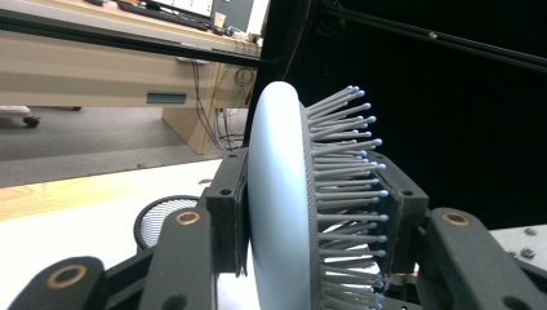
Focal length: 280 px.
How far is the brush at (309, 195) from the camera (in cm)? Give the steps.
Actual size ≈ 4.1 cm
Edge pixels: (249, 195), (386, 195)
Size in the image = 386 − 249 = 137 px
Distance = focal length × actual size ÷ size in the image = 280 × 4.1 ÷ 137 = 8.4 cm
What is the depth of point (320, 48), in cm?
147.2
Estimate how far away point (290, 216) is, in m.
0.072
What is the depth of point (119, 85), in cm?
131.0
